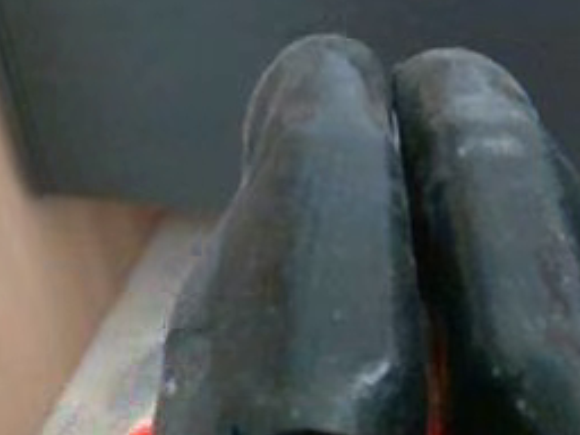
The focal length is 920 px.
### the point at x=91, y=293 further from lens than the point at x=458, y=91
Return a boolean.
true

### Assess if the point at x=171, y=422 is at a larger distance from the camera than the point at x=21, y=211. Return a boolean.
false

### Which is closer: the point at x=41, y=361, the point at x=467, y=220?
point at x=467, y=220

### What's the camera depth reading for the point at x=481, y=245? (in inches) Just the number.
2.5

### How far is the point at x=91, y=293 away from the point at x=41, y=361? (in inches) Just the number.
3.8

